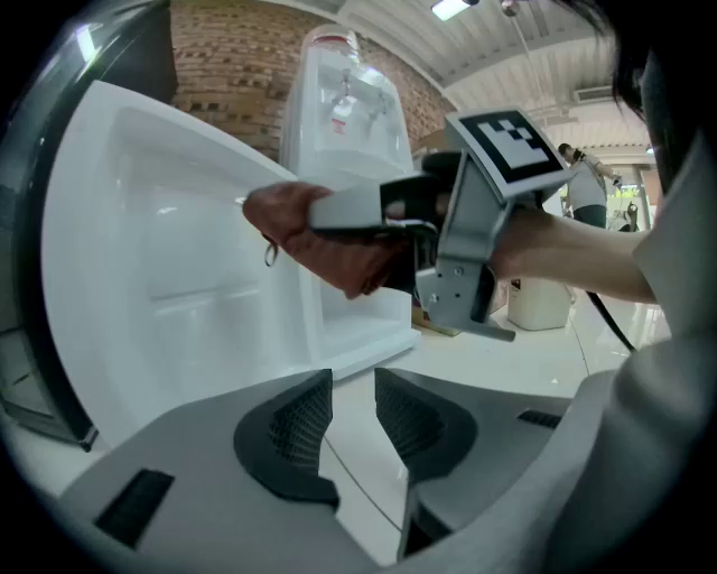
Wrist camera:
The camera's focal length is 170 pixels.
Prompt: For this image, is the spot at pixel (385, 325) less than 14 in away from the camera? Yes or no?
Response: no

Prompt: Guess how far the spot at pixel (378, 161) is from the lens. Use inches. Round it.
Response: ~12 in

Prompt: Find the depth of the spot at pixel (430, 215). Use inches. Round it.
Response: ~4 in

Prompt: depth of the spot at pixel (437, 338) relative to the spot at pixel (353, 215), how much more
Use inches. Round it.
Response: ~15 in

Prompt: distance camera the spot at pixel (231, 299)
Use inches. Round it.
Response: ~7 in

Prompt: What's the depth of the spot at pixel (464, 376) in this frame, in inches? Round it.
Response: ~12 in

